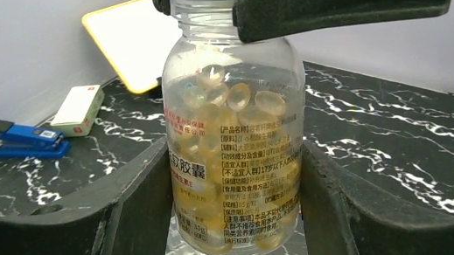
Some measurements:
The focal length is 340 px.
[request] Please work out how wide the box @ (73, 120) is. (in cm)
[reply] 6.6 cm wide.
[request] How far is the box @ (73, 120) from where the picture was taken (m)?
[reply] Depth: 0.584 m.
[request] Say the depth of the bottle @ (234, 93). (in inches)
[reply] Somewhere near 4.1 in.
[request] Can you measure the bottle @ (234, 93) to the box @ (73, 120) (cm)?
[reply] 55.8 cm
